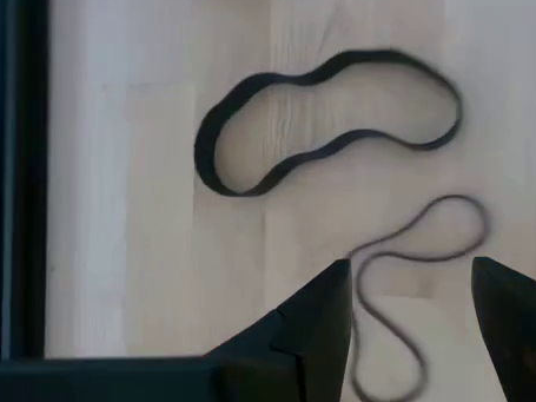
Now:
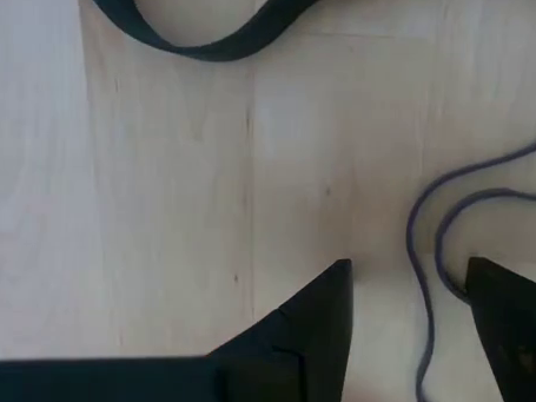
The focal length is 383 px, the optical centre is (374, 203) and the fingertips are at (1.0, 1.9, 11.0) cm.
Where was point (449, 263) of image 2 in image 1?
[364, 295]
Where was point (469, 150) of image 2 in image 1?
[369, 234]
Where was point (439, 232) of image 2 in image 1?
[358, 278]
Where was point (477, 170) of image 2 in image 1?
[374, 243]
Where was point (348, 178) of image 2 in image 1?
[313, 251]
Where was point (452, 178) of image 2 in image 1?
[361, 248]
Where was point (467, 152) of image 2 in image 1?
[368, 235]
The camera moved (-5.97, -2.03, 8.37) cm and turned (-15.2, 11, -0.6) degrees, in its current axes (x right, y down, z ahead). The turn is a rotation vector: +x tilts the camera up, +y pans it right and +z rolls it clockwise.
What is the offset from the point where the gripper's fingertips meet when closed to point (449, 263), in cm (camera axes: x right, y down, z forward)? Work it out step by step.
Same point in image 1: (364, 295)
Lens distortion: small
Corrected for the turn = (364, 295) rotated by (15.2, -11, 0.6) degrees = (290, 192)
Parallax in x = 290 - 449 = -159 px
Pixels from centre = 290 - 374 = -84 px
Depth = (focal length * move right - pixels from centre * move ahead) / parallax = (383 * (-5.97) - (-84) * 8.37) / (-159) = (-2286.51 - (-703.08)) / (-159) = -1583.43 / (-159) = 10.0 cm
Right of the camera = (x - centre x) * depth / focal length = (449 - 374) * 10.0 / 383 = 2.0 cm
Down from the camera = (y - centre y) * depth / focal length = (263 - 203) * 10.0 / 383 = 1.6 cm
Offset = (right, down, depth) - fingertips = (2.0, 1.6, 10.0) - (1.0, 1.9, 11.0) = (1.0, -0.3, -1.0) cm
Between the fingers? yes
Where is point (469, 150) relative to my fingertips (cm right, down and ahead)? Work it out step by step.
Same point in image 1: (369, 234)
Lens distortion: small
Corrected for the turn = (369, 234) rotated by (15.2, -11, 0.6) degrees = (294, 130)
Parallax in x = 294 - 469 = -175 px
Pixels from centre = 294 - 374 = -80 px
Depth = (focal length * move right - pixels from centre * move ahead) / parallax = (383 * (-5.97) - (-80) * 8.37) / (-175) = (-2286.51 - (-669.6)) / (-175) = -1616.91 / (-175) = 9.2 cm
Right of the camera = (x - centre x) * depth / focal length = (469 - 374) * 9.2 / 383 = 2.3 cm
Down from the camera = (y - centre y) * depth / focal length = (150 - 203) * 9.2 / 383 = -1.3 cm
Offset = (right, down, depth) - fingertips = (2.3, -1.3, 9.2) - (1.0, 1.9, 11.0) = (1.3, -3.2, -1.8) cm
Between the fingers? no
